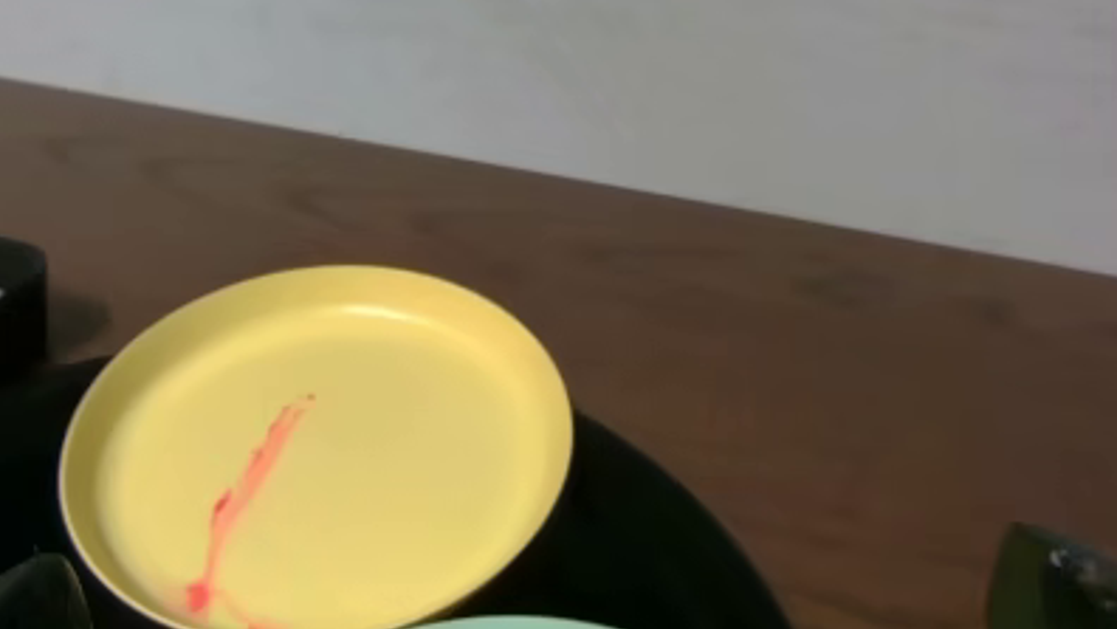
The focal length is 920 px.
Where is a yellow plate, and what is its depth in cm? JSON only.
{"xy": [339, 396], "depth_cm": 37.2}
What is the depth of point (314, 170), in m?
0.612
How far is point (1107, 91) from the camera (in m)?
0.523
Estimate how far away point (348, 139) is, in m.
0.668
